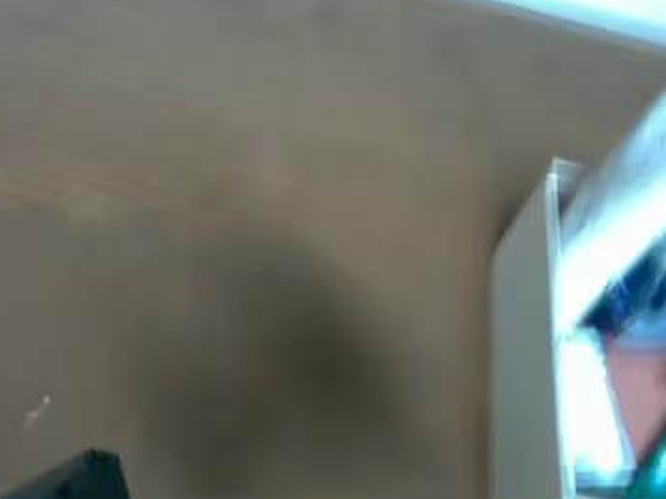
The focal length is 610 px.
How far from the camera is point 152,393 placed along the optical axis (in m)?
0.33

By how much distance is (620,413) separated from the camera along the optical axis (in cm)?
35.6

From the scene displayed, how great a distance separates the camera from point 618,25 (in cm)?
60.9

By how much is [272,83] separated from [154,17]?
10.8 centimetres

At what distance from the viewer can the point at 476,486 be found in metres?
0.32

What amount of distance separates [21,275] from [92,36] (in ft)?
0.68

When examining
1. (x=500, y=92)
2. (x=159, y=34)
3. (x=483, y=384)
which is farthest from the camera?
(x=500, y=92)

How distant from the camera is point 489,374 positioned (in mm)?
361

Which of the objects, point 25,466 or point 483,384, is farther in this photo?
point 483,384

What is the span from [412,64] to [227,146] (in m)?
0.19

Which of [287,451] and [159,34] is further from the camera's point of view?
[159,34]

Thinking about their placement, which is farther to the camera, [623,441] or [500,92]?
[500,92]

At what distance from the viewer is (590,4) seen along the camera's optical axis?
598mm

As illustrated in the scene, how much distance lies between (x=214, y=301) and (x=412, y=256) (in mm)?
130

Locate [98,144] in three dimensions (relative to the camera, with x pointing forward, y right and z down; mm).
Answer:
(414, -150, -67)

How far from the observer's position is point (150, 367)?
0.33 metres

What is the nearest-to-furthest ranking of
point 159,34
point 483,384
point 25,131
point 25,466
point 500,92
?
point 25,466 < point 483,384 < point 25,131 < point 159,34 < point 500,92

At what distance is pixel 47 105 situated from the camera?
0.43 m

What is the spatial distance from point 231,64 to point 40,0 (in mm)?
148

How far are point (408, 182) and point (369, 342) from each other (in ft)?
0.44

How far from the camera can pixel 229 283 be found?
370mm

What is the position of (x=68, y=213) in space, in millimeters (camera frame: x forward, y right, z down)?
(381, -156, -21)

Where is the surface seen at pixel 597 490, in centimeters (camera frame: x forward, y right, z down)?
(31.0, 14.3, 13.0)
